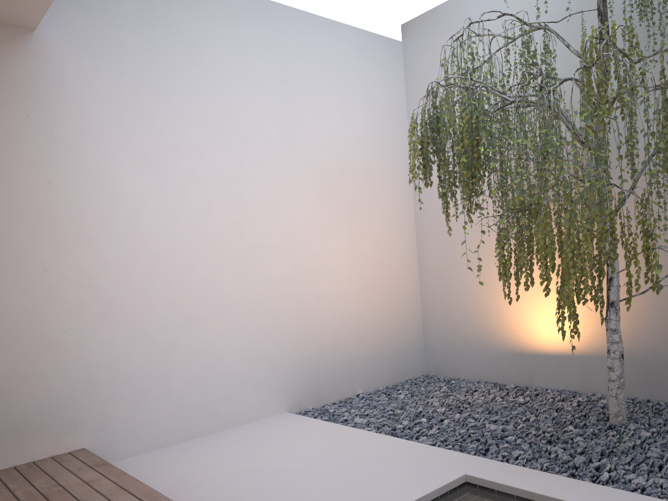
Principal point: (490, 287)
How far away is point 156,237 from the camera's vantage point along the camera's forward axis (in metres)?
3.62

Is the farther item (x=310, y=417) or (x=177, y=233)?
(x=310, y=417)

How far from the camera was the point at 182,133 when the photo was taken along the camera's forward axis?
148 inches

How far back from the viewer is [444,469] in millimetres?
2843

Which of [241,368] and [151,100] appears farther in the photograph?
[241,368]

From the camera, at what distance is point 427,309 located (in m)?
5.32

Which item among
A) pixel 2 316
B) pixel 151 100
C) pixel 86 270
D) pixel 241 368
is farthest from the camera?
pixel 241 368

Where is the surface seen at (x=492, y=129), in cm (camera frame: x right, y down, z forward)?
(1, -83, 287)

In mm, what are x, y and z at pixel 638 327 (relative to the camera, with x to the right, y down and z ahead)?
(1073, 282, 3905)

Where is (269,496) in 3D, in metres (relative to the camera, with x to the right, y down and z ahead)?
(-1.05, 1.02, 2.68)

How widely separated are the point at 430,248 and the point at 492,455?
103 inches

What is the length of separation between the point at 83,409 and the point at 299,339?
146 cm

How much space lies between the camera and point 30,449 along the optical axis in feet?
10.2

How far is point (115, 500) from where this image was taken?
2446 millimetres

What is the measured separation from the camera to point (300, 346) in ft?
14.4

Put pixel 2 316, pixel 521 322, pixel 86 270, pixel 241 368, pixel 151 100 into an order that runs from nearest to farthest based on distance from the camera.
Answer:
pixel 2 316
pixel 86 270
pixel 151 100
pixel 241 368
pixel 521 322

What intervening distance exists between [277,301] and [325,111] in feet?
5.36

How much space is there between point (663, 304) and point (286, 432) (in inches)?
107

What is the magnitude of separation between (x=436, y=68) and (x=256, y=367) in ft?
9.79

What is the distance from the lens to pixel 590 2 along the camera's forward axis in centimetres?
394

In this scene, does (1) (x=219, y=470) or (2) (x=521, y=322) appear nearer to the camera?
(1) (x=219, y=470)

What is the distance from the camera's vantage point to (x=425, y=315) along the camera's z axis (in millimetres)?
5350

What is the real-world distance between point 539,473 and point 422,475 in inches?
23.3
